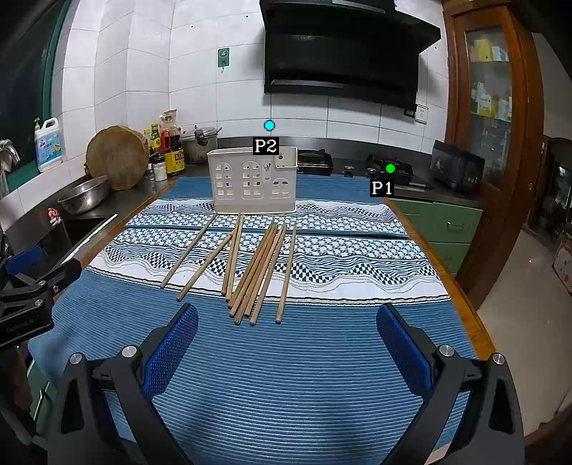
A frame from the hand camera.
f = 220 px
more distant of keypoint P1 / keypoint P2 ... Keypoint P2
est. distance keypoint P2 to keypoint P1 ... 0.72 m
